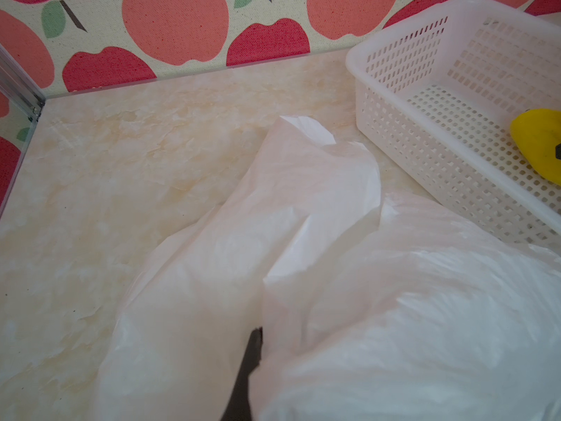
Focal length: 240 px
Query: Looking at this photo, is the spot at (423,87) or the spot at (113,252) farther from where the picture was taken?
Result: the spot at (423,87)
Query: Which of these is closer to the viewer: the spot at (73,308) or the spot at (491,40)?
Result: the spot at (73,308)
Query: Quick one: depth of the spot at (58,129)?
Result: about 39.7 cm
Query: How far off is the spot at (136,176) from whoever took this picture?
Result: about 35.4 cm
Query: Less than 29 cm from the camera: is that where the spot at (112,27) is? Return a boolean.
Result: false
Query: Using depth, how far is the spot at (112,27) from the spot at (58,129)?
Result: about 20.0 cm
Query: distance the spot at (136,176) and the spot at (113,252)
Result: about 11.5 cm
